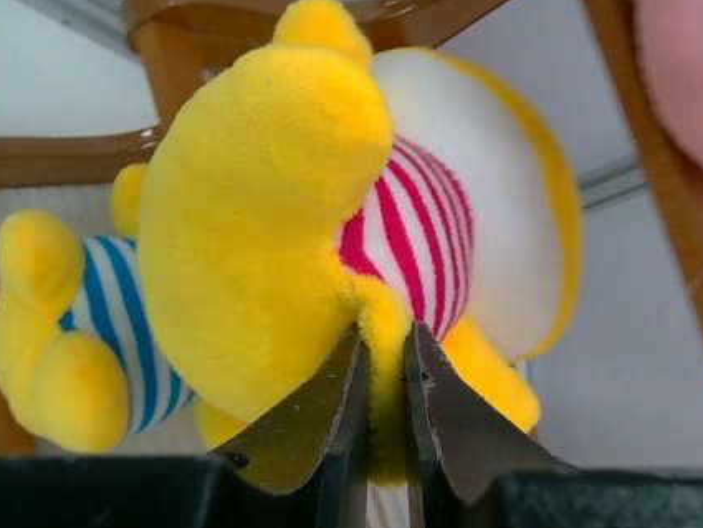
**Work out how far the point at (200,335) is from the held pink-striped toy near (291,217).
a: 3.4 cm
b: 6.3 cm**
a

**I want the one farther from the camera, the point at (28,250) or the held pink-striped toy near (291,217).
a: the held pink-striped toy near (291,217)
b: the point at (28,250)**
b

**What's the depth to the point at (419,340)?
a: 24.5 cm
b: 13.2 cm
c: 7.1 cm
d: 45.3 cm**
b

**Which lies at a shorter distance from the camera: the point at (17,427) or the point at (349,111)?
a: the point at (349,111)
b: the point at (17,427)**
a

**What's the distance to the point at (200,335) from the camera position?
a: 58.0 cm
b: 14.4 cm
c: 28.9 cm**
b

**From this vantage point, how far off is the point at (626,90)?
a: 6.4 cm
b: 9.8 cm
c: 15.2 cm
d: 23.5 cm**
c

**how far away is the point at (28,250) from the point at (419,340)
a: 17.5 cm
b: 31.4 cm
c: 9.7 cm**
a

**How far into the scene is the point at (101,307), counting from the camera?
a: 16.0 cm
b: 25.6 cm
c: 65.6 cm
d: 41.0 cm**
b

